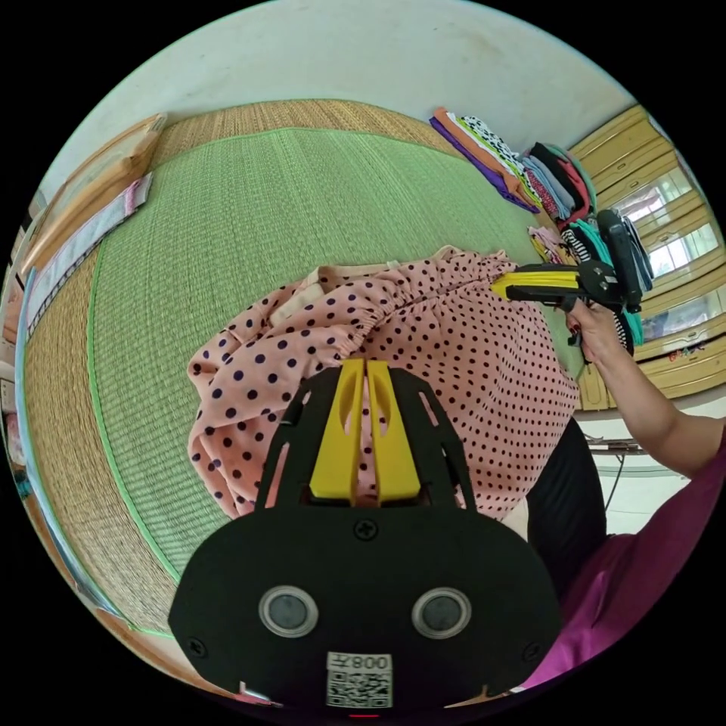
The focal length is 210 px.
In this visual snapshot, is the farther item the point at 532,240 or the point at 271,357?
the point at 532,240

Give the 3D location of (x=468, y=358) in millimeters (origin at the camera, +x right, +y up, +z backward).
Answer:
(148, 14, -286)

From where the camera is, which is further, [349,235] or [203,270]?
[349,235]

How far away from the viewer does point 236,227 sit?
0.238 m

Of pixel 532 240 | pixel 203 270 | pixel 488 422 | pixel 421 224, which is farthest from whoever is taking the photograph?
pixel 532 240

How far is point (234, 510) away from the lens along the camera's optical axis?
16.1 cm

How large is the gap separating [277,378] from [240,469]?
3.58 inches

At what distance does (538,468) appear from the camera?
0.291m

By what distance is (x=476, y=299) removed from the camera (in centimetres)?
32.5

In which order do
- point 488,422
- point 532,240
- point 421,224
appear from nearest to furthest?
1. point 488,422
2. point 421,224
3. point 532,240

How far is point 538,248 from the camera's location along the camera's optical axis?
543mm

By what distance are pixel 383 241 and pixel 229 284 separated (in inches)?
9.64

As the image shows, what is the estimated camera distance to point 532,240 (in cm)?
54.8

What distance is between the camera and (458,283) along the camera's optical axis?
324mm

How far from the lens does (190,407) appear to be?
0.619ft

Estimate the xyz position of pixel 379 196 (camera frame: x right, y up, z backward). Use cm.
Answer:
(2.7, 33.7, -33.7)

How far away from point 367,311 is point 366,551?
223 mm

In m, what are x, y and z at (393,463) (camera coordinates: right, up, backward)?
(0.010, -0.033, -0.070)

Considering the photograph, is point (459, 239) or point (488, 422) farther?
point (459, 239)

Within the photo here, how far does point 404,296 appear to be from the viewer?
0.881 ft

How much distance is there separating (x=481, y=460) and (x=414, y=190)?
1.811ft

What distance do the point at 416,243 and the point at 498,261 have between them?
18.4cm

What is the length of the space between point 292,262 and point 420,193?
1.180 feet
